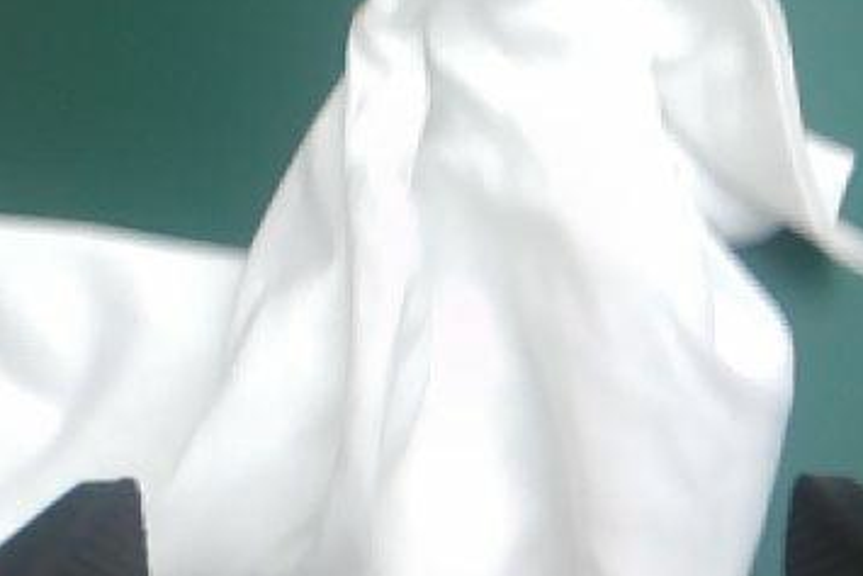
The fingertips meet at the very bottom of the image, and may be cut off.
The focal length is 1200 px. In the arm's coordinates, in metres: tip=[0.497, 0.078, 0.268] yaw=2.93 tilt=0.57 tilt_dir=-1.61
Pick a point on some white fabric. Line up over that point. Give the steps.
White fabric: at (448, 436)
Spot straight below the gripper: (516, 520)
Error right in the picture ≈ -0.016 m
Error up in the picture ≈ 0.019 m
Picture right, in the arm's axes = (cos(yaw), sin(yaw)) = (cos(2.93), sin(2.93)) = (-0.978, 0.210)
Picture up, in the arm's axes = (-sin(yaw), cos(yaw)) = (-0.210, -0.978)
Move = error right · picture right + error up · picture up = -0.016 · (-0.978, 0.210) + 0.019 · (-0.210, -0.978) = (0.012, -0.022) m
New position = tip + move = (0.497, 0.078) + (0.012, -0.022) = (0.509, 0.056) m
Distance to move = √(0.012² + (-0.022)²) = 0.025 m
Lined up already (within 0.02 m)? 0.025 ≥ 0.02, so no
